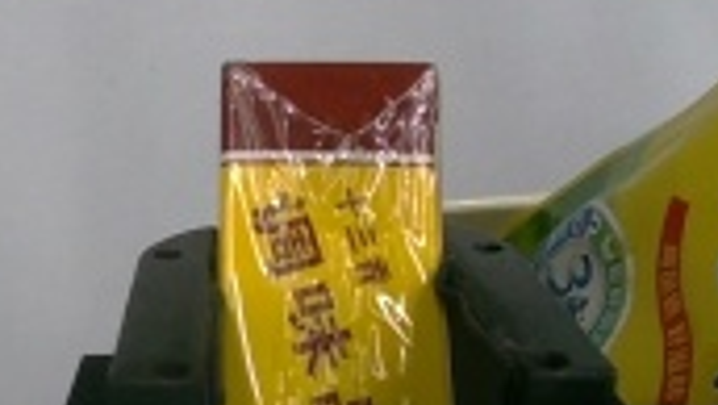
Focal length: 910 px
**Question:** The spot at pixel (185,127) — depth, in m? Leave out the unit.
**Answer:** 0.270

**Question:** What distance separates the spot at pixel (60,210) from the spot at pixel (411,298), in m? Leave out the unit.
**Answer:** 0.182

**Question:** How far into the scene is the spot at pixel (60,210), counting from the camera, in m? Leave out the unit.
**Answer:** 0.255

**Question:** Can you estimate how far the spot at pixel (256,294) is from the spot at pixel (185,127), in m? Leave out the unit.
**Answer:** 0.181

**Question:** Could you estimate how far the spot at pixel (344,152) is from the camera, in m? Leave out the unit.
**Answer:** 0.105

